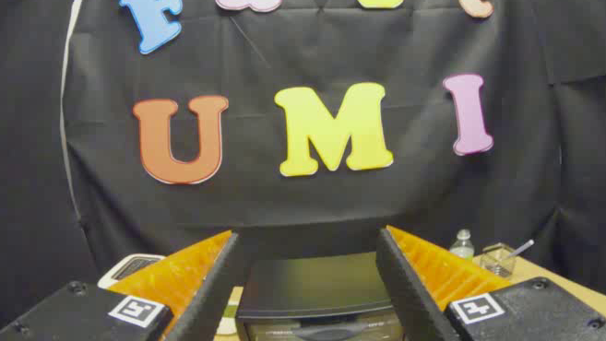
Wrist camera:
Would you say the black boxy toaster oven at (x=316, y=316) sits under 53 cm away from the camera? Answer in JSON. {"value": true}
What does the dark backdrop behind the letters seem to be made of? Black fabric or sheeting
How far away from the viewer does the spot at (x=129, y=266) sit? Report lengths in centimetres. Answer in JSON. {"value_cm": 57.6}
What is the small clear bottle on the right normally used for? It is normally used for holding a liquid.
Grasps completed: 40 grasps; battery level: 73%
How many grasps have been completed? 40 grasps
For this image, determine the depth of the surface at (x=512, y=81). Report lengths in centimetres. Answer in JSON. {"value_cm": 86.5}
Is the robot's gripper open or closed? The gripper is open, with its two fingers spread apart.
Say the depth of the surface at (x=326, y=307). Report lengths in centimetres. Answer in JSON. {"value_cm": 44.2}
